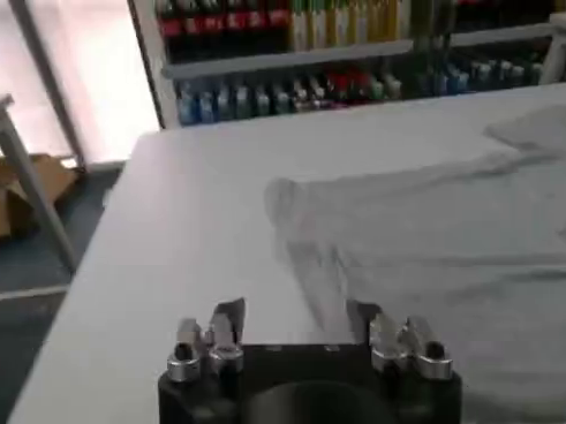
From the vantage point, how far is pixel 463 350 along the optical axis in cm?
27.0

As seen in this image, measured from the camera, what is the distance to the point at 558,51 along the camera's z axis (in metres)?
1.250

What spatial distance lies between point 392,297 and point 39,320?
1413 mm

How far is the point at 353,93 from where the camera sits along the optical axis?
1.424 meters

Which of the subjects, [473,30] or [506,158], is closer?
[506,158]

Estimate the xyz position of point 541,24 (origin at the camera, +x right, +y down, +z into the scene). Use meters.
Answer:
(0.862, -0.626, 1.289)

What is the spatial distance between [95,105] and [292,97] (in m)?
1.115

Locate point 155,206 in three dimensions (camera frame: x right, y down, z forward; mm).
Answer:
(-158, -6, 465)

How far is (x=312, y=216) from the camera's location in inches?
16.86

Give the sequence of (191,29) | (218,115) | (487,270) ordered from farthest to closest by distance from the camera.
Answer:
(218,115), (191,29), (487,270)

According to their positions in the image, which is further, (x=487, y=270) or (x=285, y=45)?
(x=285, y=45)

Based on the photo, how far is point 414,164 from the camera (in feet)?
1.664

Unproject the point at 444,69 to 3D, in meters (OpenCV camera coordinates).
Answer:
(0.551, -0.486, 1.311)

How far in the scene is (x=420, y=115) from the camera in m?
0.637

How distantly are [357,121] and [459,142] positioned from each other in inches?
6.36

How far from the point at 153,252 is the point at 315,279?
17.0cm

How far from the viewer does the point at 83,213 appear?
6.112 feet

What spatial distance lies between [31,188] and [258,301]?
100.9 centimetres

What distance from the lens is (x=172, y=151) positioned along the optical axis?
1.946ft

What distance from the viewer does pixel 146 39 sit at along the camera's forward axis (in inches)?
46.62

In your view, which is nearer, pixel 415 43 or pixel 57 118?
pixel 415 43

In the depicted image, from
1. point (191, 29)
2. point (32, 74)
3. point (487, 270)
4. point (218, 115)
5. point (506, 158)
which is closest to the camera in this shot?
point (487, 270)

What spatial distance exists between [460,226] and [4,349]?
1446 millimetres
